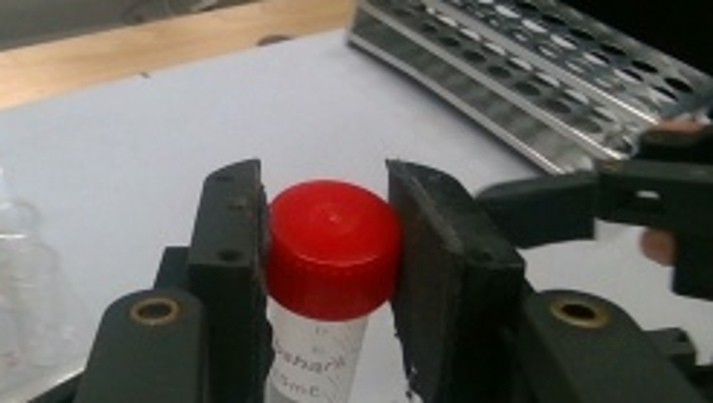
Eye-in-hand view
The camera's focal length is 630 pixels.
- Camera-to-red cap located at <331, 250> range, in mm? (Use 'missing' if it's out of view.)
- 97 mm
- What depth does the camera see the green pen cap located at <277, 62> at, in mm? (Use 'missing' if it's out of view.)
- missing
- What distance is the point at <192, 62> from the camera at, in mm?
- 499 mm
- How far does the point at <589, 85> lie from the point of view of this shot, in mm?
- 407 mm
